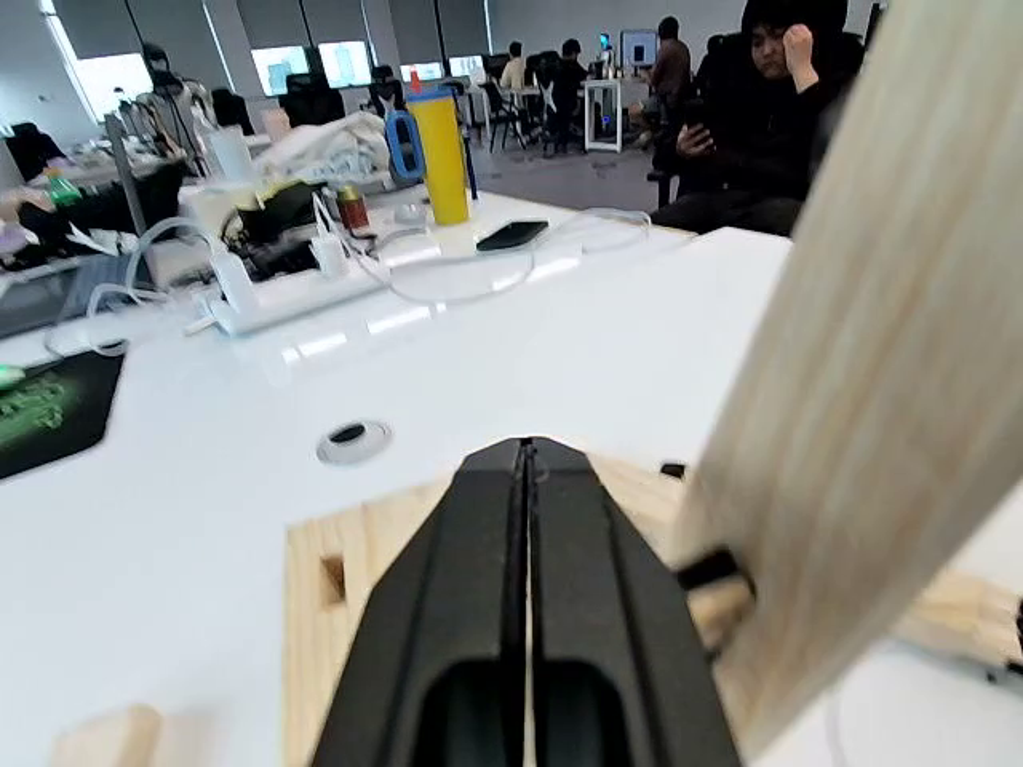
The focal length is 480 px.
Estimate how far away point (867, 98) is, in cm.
6.9
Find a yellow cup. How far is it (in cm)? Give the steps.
Pixel: (432, 123)
Endpoints: (395, 165), (463, 153)
Span in pixels = sqrt((463 - 395)^2 + (165 - 153)^2) = 69 px
Real span ≈ 12.2 cm
Depth = focal length * real span / span in pixels = 480 * 12.2 / 69 = 84.9 cm
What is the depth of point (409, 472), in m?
0.347
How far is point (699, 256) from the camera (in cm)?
65.6
